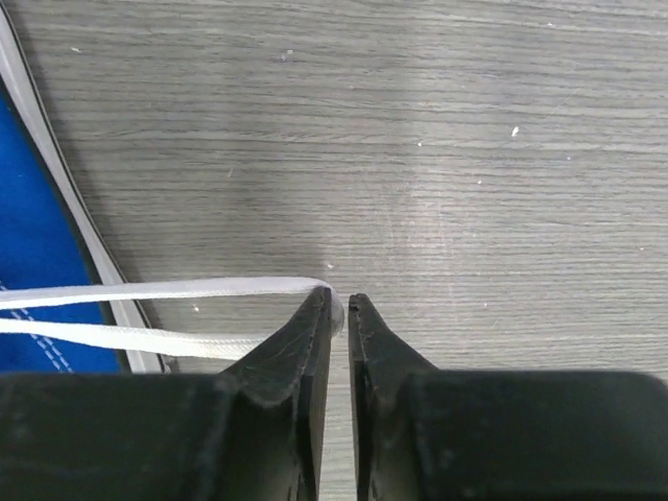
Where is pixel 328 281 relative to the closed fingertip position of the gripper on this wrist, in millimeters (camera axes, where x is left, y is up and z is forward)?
(4, 5, 36)

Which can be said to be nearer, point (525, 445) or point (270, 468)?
point (525, 445)

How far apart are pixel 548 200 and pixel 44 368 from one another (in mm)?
199

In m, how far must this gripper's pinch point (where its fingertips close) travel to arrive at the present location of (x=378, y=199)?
0.05

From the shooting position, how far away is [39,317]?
0.475ft

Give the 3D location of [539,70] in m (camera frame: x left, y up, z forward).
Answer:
(-0.081, 0.071, 0.174)

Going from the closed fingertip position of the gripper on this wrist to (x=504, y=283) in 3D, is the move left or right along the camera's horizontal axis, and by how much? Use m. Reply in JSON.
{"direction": "right", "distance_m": 0.073}

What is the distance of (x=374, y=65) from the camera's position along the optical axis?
0.17 meters

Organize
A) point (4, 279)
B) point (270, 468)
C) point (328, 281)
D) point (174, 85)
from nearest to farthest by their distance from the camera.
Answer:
point (270, 468)
point (4, 279)
point (174, 85)
point (328, 281)

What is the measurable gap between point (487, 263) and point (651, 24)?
11.4 cm

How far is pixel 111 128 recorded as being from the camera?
16.6 centimetres

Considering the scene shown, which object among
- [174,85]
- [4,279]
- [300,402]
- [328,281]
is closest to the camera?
[300,402]

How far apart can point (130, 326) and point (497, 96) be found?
0.538 feet

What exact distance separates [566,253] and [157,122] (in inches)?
6.86

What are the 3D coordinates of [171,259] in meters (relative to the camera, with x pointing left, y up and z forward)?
(0.063, -0.003, 0.178)

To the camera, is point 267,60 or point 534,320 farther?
point 534,320

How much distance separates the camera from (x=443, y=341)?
196 millimetres

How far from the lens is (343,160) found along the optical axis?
0.576 feet

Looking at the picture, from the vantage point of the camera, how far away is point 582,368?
0.21 metres

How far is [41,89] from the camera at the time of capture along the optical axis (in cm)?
16.1

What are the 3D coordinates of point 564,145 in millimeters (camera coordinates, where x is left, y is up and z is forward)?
(-95, 43, 182)

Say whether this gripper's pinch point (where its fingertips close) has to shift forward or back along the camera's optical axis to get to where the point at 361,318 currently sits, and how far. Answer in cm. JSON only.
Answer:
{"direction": "back", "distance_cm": 3.3}

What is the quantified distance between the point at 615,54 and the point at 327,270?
0.473ft

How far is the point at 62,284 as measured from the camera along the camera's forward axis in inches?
5.83

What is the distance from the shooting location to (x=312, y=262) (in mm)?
183

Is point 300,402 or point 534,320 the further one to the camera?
point 534,320

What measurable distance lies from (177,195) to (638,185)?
0.625ft
